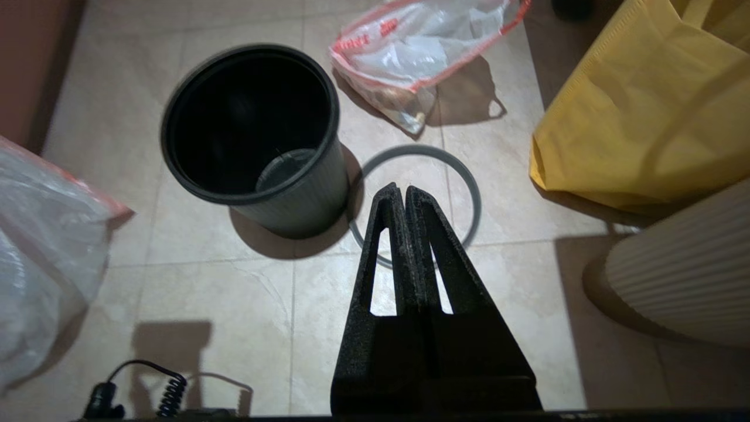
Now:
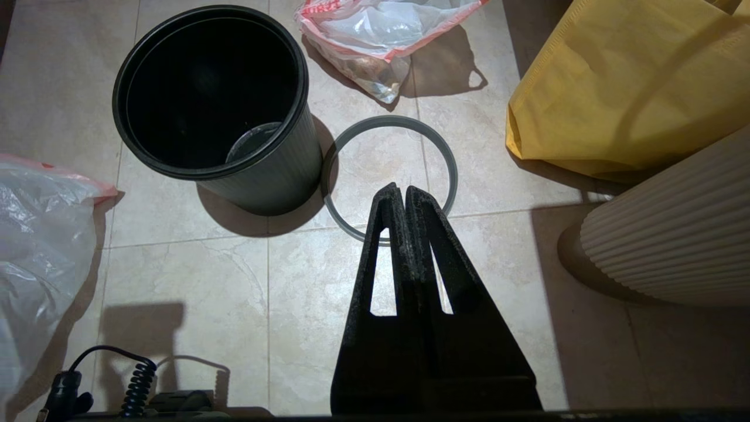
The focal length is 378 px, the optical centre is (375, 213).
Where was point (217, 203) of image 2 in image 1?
[248, 226]
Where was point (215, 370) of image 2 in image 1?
[239, 389]
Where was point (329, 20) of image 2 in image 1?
[359, 54]
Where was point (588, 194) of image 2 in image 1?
[614, 226]
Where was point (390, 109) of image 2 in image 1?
[416, 138]
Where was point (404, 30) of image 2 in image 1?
[430, 62]
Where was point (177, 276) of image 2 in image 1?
[207, 295]
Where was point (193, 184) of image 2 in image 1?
[226, 207]
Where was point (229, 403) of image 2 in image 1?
out of view
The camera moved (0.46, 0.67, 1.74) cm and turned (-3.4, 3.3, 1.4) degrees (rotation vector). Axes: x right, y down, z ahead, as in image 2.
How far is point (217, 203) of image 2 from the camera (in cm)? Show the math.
In image 1: (248, 226)
Lens distortion: small
Corrected for the turn = (248, 226) rotated by (3.4, -3.3, -1.4) degrees = (223, 207)
Shift in x = 223 - 217 = 6 px, too small to triangulate
Depth by eye ~ 72.4 cm
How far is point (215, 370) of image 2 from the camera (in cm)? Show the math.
In image 1: (239, 389)
Lens distortion: small
Corrected for the turn = (239, 389) rotated by (3.4, -3.3, -1.4) degrees = (222, 369)
Shift in x = 222 - 215 = 7 px, too small to triangulate
Depth by eye ~ 63.9 cm
